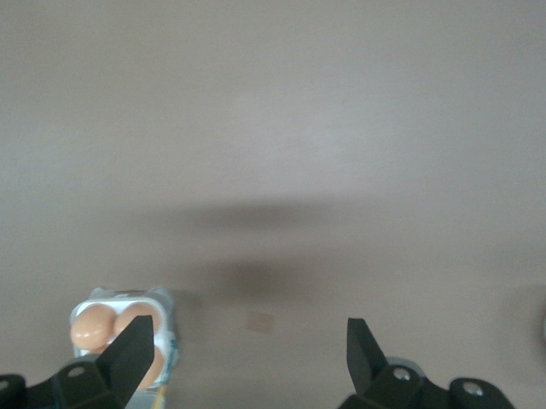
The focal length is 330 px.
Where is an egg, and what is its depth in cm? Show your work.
Position in the image: (91, 330)
Opposite edges: (72, 323), (112, 329)
Apparent size = sqrt((112 - 72)^2 + (329 - 323)^2) = 40 px
Real size: about 4.0 cm
Distance = focal length * real size / apparent size = 330 * 4.0 / 40 = 33.0 cm
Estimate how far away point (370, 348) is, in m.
0.120
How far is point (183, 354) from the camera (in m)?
0.381
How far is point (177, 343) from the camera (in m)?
0.380
